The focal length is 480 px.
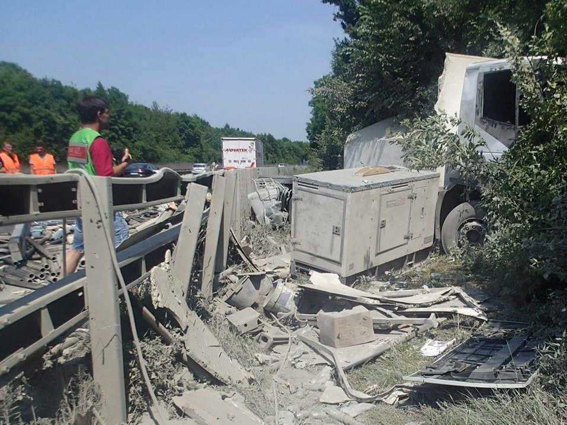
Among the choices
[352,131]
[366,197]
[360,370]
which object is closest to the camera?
[360,370]

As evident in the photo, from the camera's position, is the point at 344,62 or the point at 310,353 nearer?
the point at 310,353

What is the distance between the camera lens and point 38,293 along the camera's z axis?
260 cm

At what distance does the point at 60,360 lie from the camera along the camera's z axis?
290 centimetres

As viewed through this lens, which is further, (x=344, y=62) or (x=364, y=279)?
(x=344, y=62)

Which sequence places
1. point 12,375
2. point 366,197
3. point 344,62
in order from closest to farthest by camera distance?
point 12,375
point 366,197
point 344,62

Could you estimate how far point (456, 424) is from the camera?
10.8 feet

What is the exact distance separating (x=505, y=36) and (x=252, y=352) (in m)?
3.85

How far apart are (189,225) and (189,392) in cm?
136

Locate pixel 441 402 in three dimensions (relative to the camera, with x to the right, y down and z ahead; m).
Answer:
(1.19, 1.44, 3.61)

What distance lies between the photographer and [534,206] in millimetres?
4348

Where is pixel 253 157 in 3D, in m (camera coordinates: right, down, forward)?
(-1.65, -3.03, 26.19)

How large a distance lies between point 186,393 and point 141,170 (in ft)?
85.3

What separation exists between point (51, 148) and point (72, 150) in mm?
38985

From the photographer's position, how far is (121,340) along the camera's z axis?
9.93ft

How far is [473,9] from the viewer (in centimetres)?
927

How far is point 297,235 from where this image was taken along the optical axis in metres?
7.11

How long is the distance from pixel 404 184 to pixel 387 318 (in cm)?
286

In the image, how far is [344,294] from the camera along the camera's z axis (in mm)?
5371

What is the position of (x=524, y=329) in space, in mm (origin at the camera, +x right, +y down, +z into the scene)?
(2268, 1109, 4512)

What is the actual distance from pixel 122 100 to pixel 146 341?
54.5m

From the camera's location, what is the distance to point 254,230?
1002 cm

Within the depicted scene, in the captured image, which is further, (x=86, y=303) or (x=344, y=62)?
(x=344, y=62)
